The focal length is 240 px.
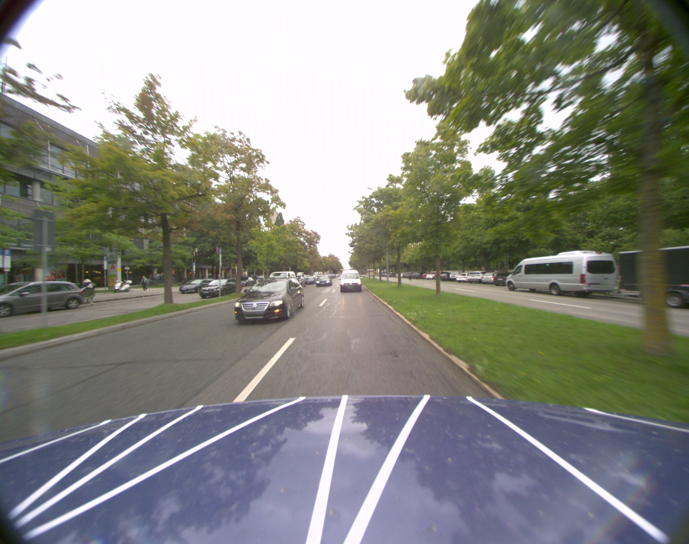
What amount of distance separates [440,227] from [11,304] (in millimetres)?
20249

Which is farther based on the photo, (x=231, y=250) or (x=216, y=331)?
(x=231, y=250)

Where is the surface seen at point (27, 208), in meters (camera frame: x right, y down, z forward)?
(-31.65, -6.62, 24.05)

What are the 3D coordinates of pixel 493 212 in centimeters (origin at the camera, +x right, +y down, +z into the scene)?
(429, -182, 705)

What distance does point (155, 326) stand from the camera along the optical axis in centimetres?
894

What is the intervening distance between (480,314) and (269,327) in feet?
22.9

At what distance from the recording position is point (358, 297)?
16.5 meters

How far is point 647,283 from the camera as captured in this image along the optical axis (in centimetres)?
327

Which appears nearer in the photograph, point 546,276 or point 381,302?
point 381,302

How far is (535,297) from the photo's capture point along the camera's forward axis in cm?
1577

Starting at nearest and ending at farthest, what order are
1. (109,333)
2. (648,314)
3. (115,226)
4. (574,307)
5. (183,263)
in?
(648,314) → (109,333) → (115,226) → (574,307) → (183,263)

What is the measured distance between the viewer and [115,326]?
8383mm

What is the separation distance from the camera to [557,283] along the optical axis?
1552 centimetres

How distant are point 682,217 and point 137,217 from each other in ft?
94.7

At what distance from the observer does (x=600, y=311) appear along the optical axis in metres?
9.89

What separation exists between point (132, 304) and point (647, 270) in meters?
23.2

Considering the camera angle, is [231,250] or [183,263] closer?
[183,263]

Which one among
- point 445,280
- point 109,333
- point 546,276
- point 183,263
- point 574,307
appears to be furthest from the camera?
point 445,280

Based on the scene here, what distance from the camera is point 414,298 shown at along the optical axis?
502 inches

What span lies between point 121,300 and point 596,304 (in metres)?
31.1

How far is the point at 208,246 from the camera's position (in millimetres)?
38326

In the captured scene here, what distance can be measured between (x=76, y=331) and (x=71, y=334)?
43cm

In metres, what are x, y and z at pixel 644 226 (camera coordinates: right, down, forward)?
(4.06, -0.66, 3.29)
